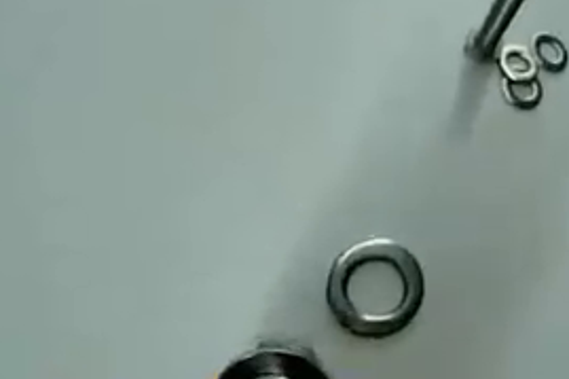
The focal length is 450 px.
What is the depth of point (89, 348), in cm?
17.6
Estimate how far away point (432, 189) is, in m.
0.168
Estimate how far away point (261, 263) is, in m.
0.172
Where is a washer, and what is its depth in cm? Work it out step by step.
Pixel: (373, 325)
Edges: (375, 238), (375, 335)
Size in pixels = 335 − 238 = 97 px
Actual size ≈ 3.7 cm
Distance from the camera = focal length × actual size ÷ size in pixels = 450 × 3.7 ÷ 97 = 17.2 cm
